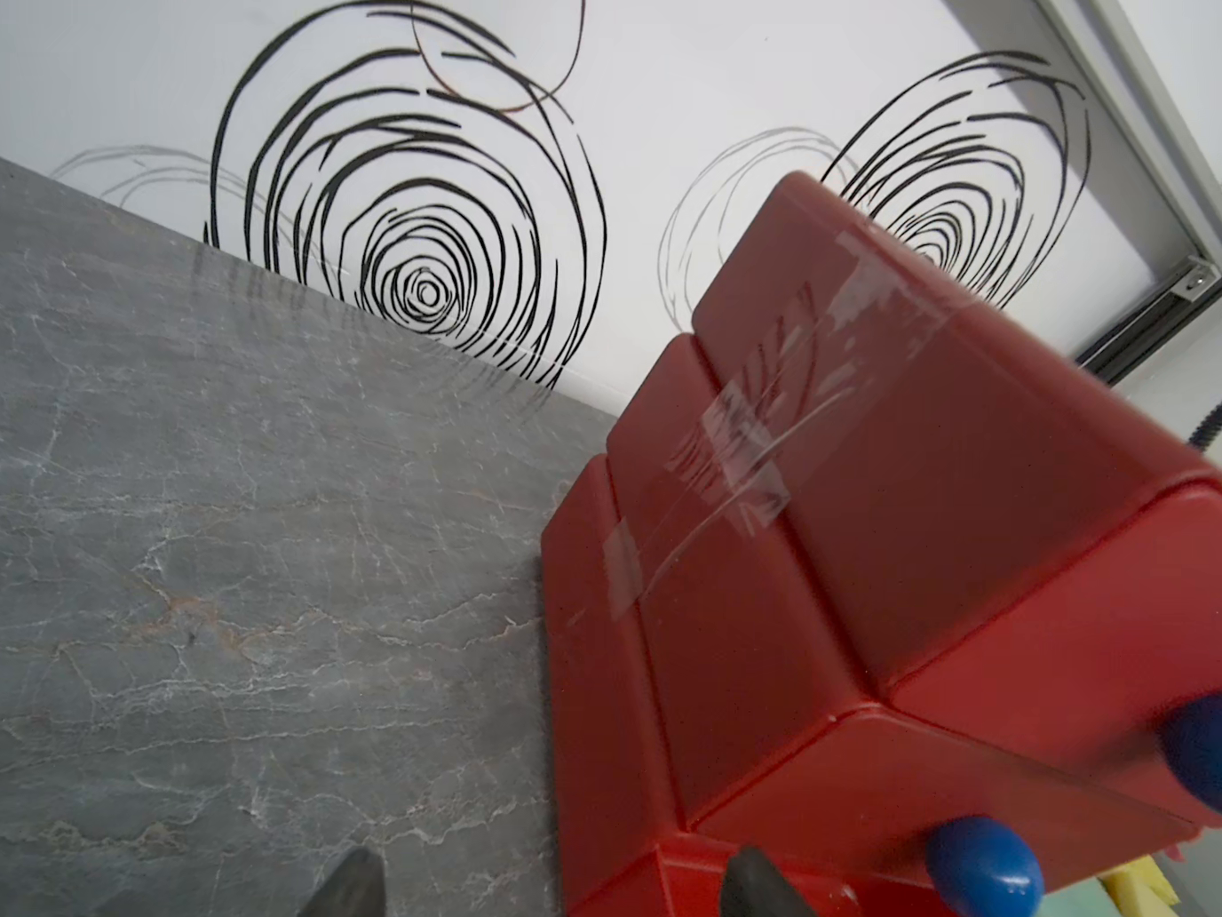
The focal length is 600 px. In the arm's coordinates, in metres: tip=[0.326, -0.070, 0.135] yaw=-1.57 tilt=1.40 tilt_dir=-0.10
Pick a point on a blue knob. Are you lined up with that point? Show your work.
Blue knob: at (985, 871)
Spot straight below the gripper: below the image
Gap right in the image ≈ 0.160 m
Gap up in the image ≈ 0.039 m
Image right, in the arm's axes = (cos(yaw), sin(yaw)) = (cos(-1.57), sin(-1.57)) = (0.001, -1.000)
Image up, in the arm's axes = (-sin(yaw), cos(yaw)) = (1.000, 0.001)
Move = gap right * image right + gap up * image up = 0.160 * (0.001, -1.000) + 0.039 * (1.000, 0.001) = (0.039, -0.160) m
New position = tip + move = (0.326, -0.070) + (0.039, -0.160) = (0.365, -0.230) m
Distance to move = sqrt(0.039^2 + (-0.160)^2) = 0.165 m
Lined up (within 0.02 m)? 0.165 >= 0.02, so no
